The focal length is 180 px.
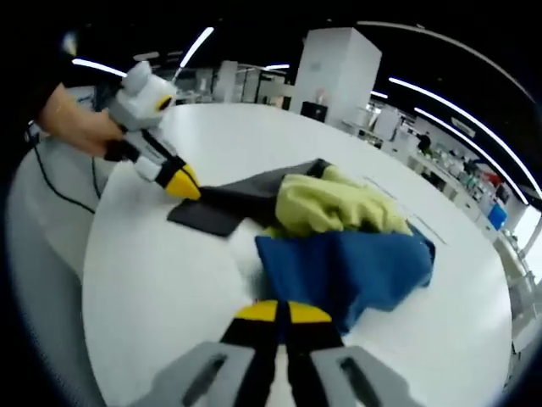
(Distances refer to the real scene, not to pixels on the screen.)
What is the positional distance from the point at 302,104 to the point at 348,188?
291.9cm

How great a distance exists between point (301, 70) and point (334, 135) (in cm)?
273.9

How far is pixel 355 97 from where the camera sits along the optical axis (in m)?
2.334

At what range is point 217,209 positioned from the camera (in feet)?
0.705

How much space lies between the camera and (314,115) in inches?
93.22

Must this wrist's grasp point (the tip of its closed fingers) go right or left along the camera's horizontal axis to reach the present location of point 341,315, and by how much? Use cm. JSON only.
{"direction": "right", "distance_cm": 3.8}

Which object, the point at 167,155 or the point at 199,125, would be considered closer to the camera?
the point at 167,155

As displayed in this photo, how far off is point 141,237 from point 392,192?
52.2 centimetres

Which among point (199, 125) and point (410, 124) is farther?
point (410, 124)

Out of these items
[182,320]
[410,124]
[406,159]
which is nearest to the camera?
[182,320]

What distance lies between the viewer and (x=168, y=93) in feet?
0.480

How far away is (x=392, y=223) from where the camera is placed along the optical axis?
163 mm

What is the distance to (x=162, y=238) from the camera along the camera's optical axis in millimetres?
162

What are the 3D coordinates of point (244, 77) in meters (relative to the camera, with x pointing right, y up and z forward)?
(-1.120, 4.533, 4.318)

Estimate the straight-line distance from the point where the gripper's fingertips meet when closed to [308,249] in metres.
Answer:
0.039

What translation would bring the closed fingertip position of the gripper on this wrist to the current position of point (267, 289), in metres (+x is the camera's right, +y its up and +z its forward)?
(-0.022, -0.007, 0.021)

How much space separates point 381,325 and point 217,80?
20.195 feet

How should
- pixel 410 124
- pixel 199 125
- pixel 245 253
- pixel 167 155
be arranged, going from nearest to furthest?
pixel 245 253 → pixel 167 155 → pixel 199 125 → pixel 410 124

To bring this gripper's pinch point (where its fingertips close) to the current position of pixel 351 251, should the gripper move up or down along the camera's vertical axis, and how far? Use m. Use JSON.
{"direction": "up", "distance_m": 0.029}

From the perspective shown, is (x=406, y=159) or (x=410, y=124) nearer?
(x=406, y=159)

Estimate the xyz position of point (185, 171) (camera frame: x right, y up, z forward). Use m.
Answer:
(-0.127, 0.064, 0.211)

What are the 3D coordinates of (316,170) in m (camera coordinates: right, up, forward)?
(0.072, 0.095, 0.334)

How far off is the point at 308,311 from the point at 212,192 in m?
0.190

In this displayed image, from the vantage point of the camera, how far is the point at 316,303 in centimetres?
13.0

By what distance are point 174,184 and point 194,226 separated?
0.061m

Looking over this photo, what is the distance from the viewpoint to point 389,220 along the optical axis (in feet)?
0.530

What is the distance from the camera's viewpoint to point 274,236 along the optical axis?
0.195m
